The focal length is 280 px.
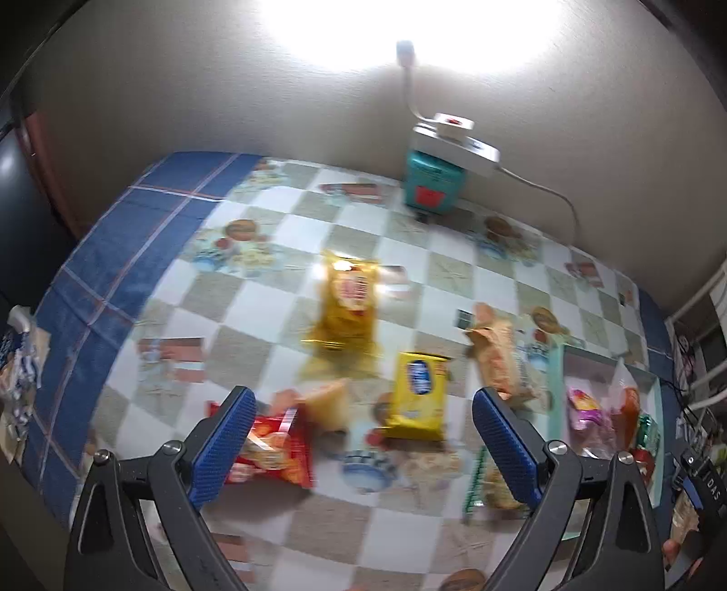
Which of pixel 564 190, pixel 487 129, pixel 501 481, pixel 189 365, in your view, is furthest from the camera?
pixel 564 190

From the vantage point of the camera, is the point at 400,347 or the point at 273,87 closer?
the point at 400,347

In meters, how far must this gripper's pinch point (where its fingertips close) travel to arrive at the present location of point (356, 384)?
0.135

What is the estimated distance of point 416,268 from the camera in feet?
1.123

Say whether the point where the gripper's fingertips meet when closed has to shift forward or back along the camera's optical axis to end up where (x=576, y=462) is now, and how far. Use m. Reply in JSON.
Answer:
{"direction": "back", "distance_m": 0.075}

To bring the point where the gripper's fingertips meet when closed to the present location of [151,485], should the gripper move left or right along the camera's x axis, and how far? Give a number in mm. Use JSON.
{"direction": "left", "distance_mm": 56}

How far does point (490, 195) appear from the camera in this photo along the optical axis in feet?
1.348

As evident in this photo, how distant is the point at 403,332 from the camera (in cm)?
29.5

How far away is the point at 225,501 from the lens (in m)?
0.185

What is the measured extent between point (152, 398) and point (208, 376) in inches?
2.85

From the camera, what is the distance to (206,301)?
285 millimetres

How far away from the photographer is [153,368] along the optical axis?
0.774 ft

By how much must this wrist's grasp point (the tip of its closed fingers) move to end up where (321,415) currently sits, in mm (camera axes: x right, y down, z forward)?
(-33, 50, 88)

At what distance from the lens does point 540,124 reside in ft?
0.906

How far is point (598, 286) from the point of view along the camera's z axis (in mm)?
376

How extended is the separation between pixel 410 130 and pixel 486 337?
32.4 cm

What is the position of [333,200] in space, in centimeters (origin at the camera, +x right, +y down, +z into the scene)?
(-4.3, -16.9, 39.5)

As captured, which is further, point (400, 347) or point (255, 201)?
point (255, 201)

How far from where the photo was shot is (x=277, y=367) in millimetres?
260

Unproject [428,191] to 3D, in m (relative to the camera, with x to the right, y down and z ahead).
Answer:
(0.096, -0.175, 0.367)

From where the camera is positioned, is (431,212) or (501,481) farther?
(431,212)

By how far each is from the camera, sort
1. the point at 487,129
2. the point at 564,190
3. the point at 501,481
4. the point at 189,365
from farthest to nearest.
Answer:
1. the point at 564,190
2. the point at 487,129
3. the point at 189,365
4. the point at 501,481

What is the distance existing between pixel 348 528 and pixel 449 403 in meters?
0.155

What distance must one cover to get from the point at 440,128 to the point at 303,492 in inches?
17.15

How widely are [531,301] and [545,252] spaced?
129 millimetres

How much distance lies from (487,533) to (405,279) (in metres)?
0.302

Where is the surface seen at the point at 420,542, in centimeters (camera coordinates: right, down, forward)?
(5.4, 20.9, 18.5)
